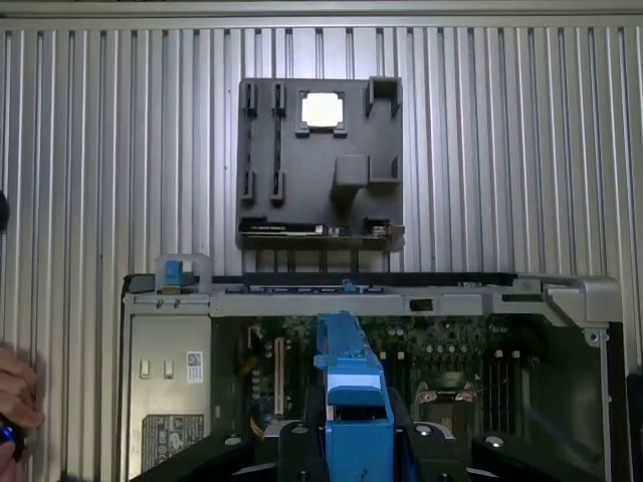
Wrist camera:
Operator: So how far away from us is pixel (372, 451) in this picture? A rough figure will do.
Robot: Roughly 11 cm.
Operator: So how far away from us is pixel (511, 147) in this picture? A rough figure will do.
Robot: Roughly 50 cm.
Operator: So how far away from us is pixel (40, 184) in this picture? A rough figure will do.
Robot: Roughly 50 cm.
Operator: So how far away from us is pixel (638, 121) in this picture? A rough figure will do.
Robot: Roughly 51 cm.
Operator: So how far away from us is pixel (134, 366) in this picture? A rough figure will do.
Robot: Roughly 32 cm.
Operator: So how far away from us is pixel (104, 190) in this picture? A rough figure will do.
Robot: Roughly 49 cm.
